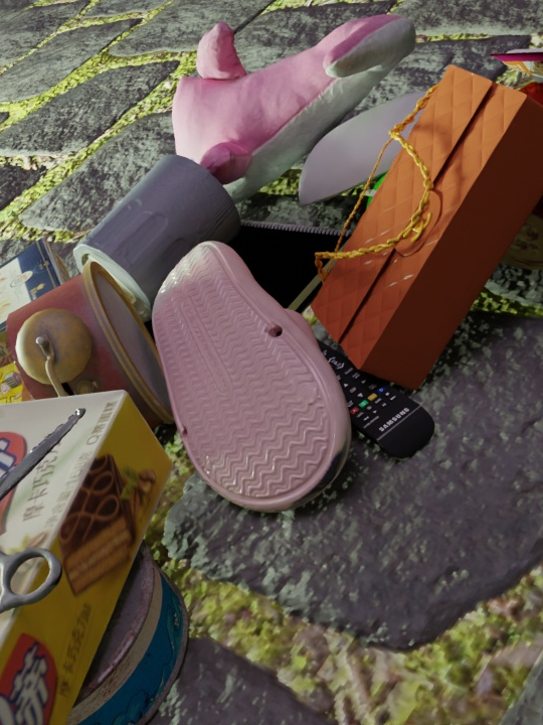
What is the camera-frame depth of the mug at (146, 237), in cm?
72.3
